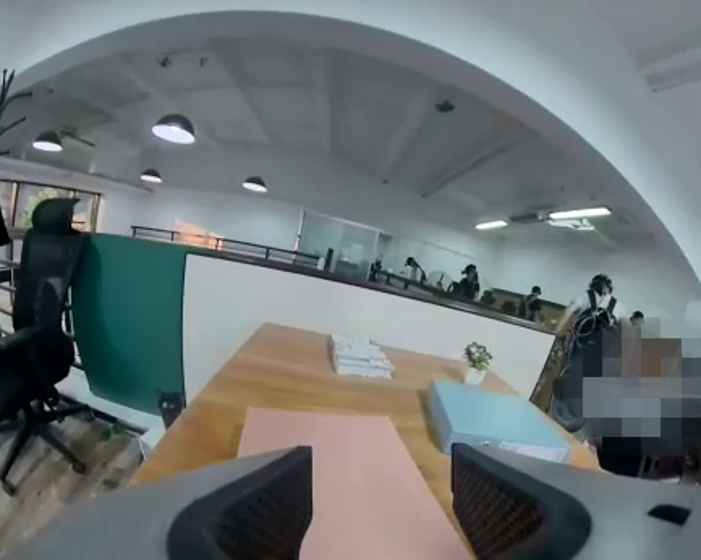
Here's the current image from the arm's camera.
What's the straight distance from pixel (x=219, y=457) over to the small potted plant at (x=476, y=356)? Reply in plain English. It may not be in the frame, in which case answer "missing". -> Roughly 75.6 centimetres in a straight line.
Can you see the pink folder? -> yep
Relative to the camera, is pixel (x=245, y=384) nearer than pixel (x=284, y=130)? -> yep
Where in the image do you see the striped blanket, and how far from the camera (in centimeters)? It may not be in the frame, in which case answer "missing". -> missing
